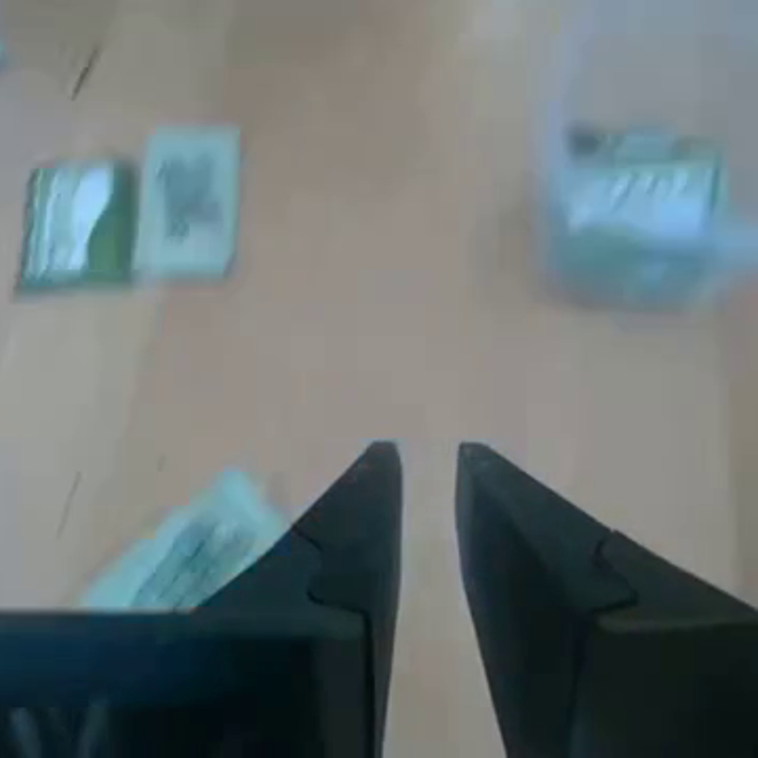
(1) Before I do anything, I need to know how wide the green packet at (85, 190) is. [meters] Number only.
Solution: 0.038
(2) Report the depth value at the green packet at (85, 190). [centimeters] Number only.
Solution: 23.9
